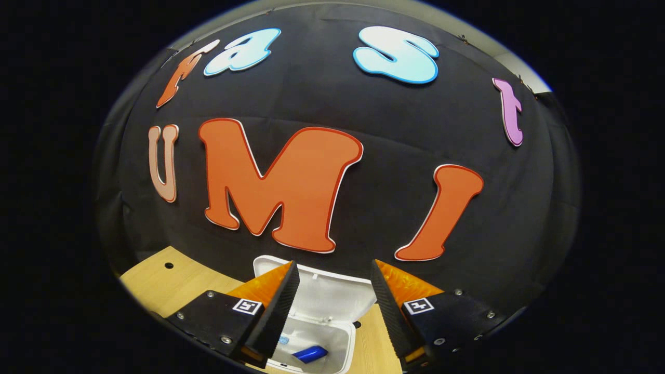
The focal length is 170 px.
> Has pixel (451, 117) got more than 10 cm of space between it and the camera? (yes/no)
Yes
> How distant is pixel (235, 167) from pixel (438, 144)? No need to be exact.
39 cm
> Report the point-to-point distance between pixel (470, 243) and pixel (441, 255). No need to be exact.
10 cm
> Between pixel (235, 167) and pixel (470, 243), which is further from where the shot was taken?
Pixel (470, 243)
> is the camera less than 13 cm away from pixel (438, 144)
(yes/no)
No
